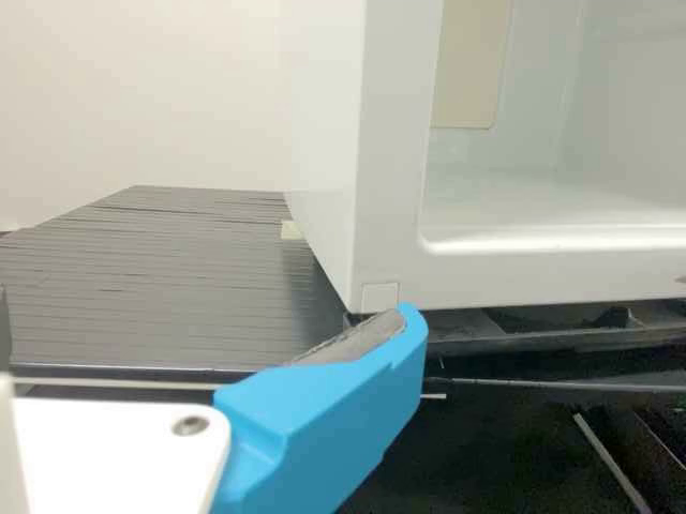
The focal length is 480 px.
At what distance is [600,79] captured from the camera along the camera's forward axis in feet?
1.38

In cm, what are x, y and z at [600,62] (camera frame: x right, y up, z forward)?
(22.3, 16.8, 42.1)

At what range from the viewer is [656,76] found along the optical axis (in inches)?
14.31

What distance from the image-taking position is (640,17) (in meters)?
0.38

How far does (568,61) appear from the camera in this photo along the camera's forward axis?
17.64 inches

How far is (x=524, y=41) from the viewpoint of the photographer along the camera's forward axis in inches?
17.37

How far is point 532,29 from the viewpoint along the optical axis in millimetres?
438

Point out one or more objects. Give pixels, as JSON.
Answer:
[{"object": "incubator", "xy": [391, 160]}]

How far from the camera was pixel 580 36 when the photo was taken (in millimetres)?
440

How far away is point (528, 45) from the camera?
0.44 m
